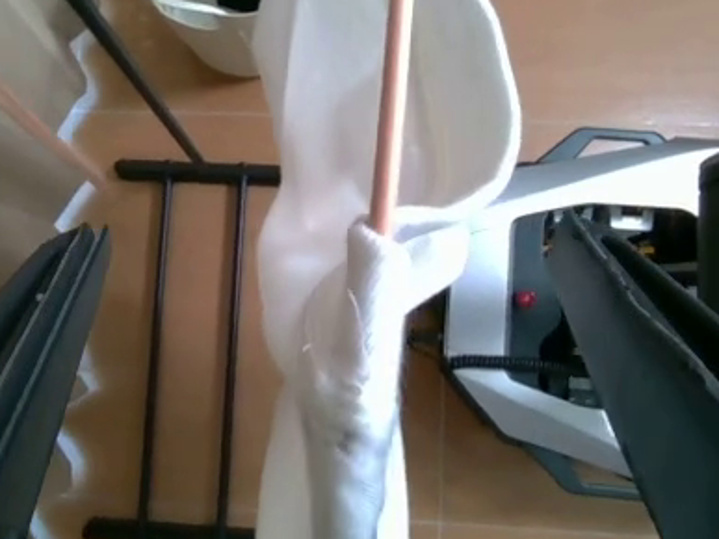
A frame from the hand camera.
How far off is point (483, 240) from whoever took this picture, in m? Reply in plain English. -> Estimated at 1.03 meters.
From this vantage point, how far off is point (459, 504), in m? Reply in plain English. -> 1.22 meters, roughly.
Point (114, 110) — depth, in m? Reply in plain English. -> Around 1.32 meters.
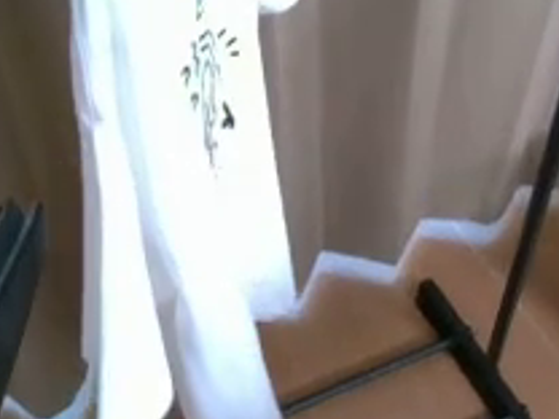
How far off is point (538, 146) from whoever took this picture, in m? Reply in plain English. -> Estimated at 1.58 meters.
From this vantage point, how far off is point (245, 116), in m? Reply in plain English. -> 0.87 meters, roughly.
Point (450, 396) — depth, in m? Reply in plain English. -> Around 1.41 meters.
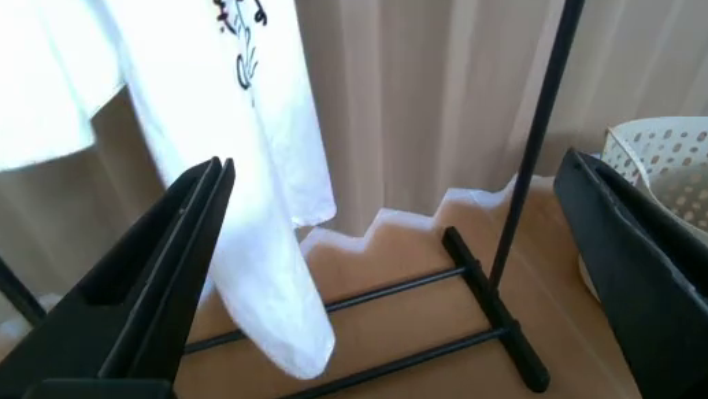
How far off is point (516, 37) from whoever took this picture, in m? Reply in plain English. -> Estimated at 0.92 meters.
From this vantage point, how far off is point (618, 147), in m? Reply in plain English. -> 0.79 meters, roughly.
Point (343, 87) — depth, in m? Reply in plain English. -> Around 0.82 meters.
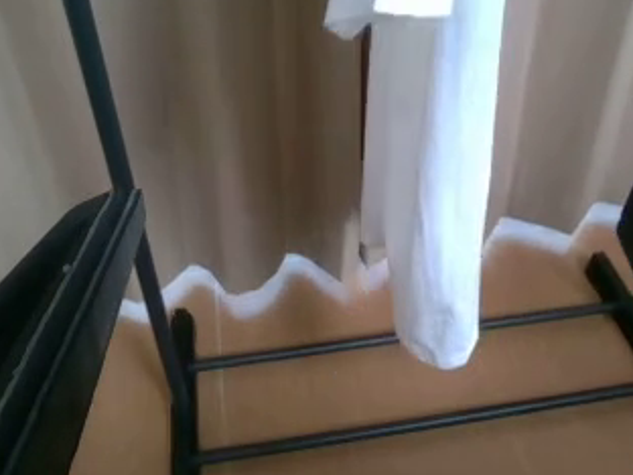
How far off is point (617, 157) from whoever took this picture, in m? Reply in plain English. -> Estimated at 1.25 meters.
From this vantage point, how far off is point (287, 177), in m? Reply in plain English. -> 1.14 meters, roughly.
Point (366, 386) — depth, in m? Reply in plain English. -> Around 1.07 meters.
